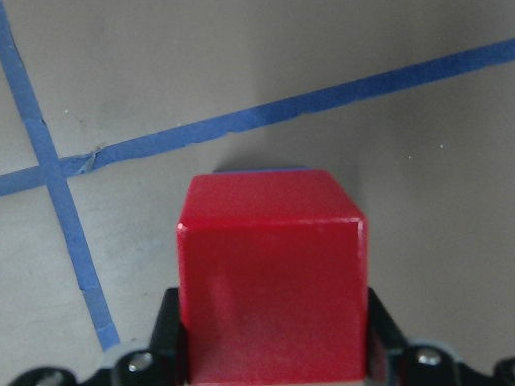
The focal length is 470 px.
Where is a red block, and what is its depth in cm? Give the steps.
Position in the image: (273, 241)
Edges: (180, 281), (367, 273)
Span in pixels = √((367 − 180)² + (281 − 273)²) = 187 px
Physical span ≈ 4.9 cm
Distance = focal length × physical span ÷ span in pixels = 470 × 4.9 ÷ 187 = 12.3 cm
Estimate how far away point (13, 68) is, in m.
0.215
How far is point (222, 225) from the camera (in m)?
0.122
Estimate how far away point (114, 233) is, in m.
0.230
